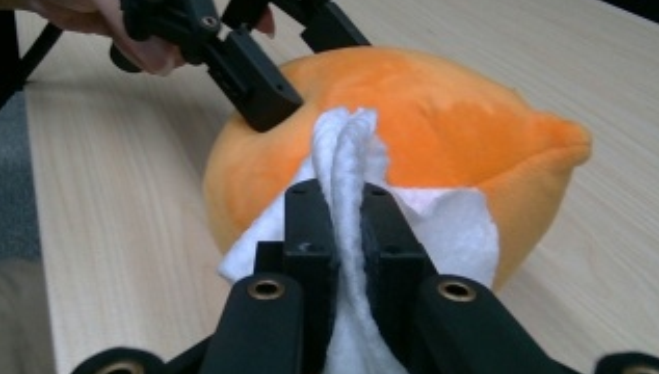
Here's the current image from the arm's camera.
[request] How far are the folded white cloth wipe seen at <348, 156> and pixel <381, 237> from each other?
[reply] roughly 2.8 centimeters
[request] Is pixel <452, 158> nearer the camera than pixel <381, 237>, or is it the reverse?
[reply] pixel <381, 237>
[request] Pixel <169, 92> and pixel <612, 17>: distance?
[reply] roughly 47.6 centimeters
